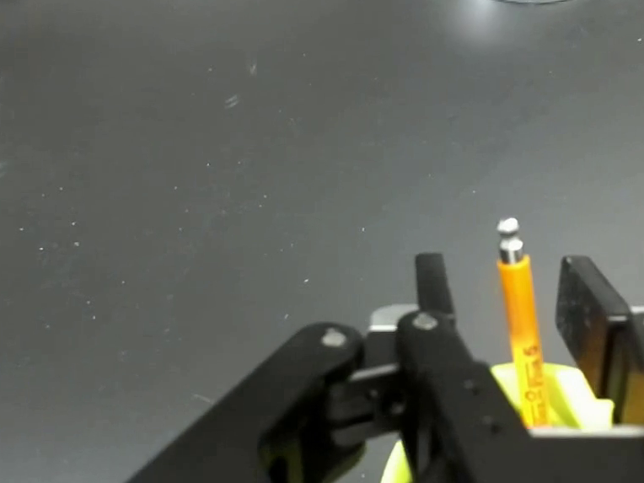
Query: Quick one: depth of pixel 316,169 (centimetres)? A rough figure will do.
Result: around 33 cm
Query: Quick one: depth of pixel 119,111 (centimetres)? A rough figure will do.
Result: around 36 cm
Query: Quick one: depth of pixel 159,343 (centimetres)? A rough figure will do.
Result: around 29 cm
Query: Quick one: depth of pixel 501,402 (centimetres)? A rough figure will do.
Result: around 9 cm
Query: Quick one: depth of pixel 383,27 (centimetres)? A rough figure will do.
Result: around 39 cm
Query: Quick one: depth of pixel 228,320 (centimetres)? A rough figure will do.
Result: around 29 cm
